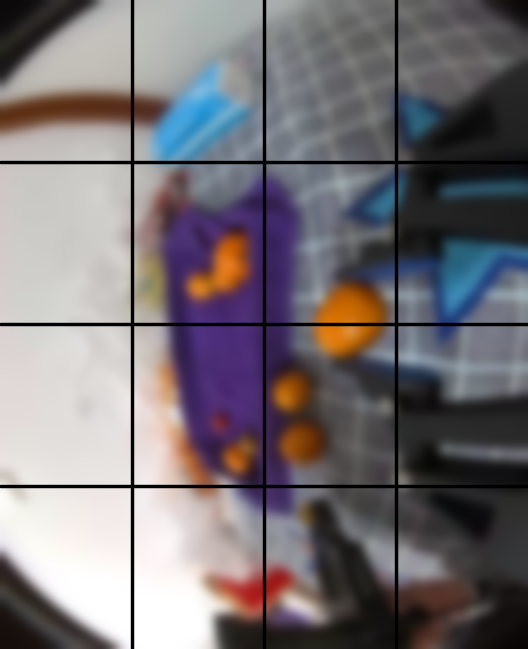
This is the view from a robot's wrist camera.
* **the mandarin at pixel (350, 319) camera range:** 10.1 cm
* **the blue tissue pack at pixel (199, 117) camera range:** 20.5 cm
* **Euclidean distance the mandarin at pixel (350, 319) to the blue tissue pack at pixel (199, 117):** 28.0 cm
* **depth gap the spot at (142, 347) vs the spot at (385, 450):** 22.9 cm
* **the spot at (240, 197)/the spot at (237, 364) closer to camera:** The spot at (240, 197)
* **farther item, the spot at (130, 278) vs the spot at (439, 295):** The spot at (130, 278)
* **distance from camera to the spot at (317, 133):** 15.9 cm
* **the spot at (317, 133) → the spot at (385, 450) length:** 26.1 cm
